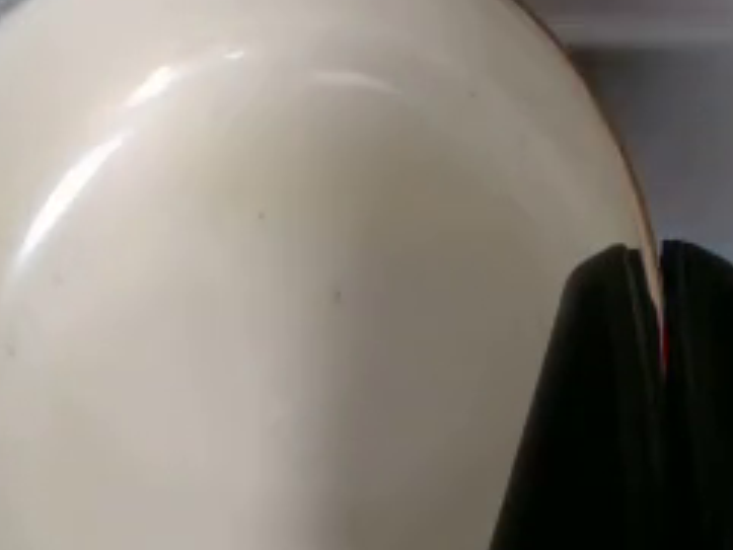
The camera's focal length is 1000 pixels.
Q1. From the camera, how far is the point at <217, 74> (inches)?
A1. 7.2 in

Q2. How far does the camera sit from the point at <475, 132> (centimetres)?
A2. 16.0 cm

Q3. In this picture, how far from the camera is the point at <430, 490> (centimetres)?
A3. 16.2 cm

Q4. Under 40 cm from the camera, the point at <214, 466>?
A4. yes

